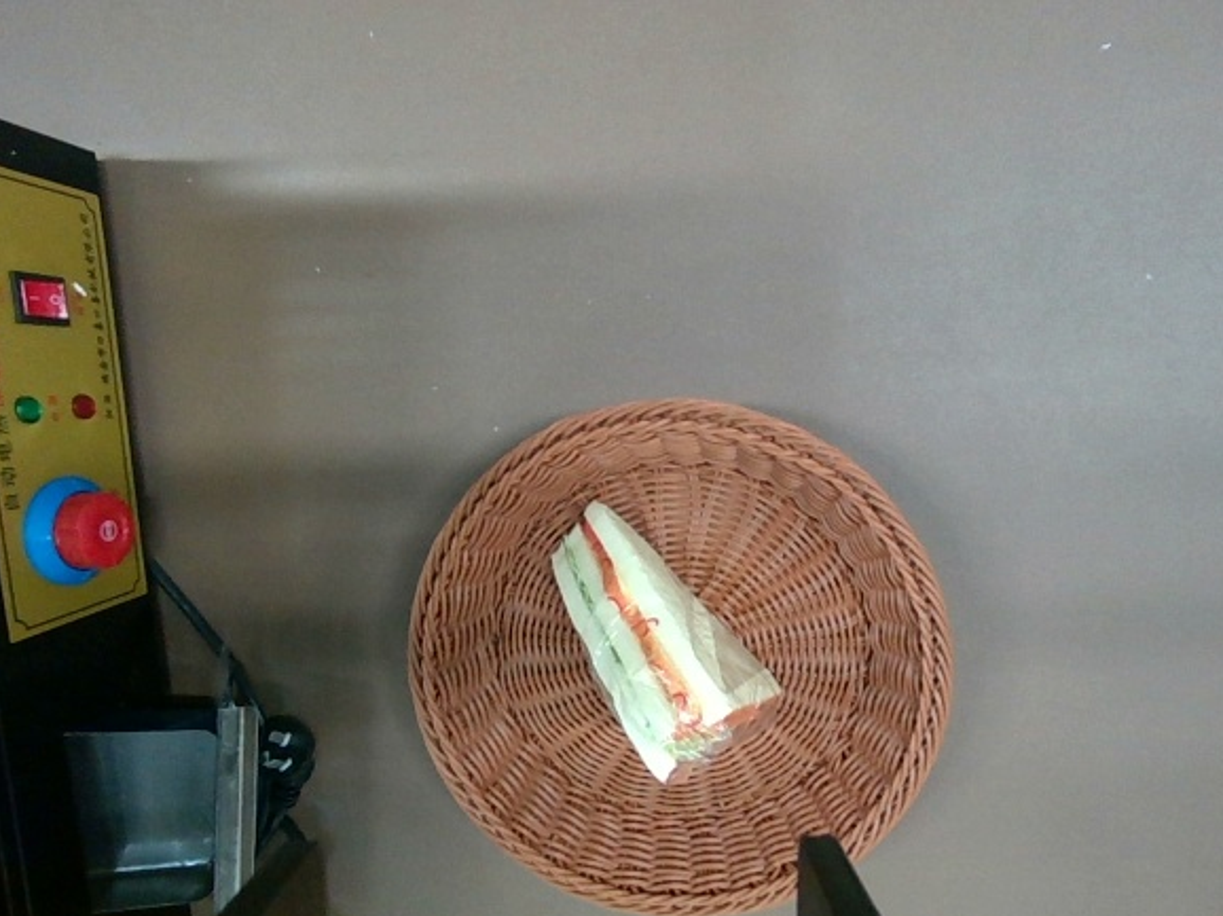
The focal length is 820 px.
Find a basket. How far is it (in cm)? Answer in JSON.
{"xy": [483, 720], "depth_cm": 47.8}
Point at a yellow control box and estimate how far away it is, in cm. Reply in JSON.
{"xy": [62, 466], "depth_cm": 42.6}
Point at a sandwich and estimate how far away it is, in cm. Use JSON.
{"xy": [663, 648], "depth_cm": 38.5}
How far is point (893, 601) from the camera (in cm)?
44.1
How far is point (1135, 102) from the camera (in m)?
0.425
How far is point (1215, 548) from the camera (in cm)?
46.0
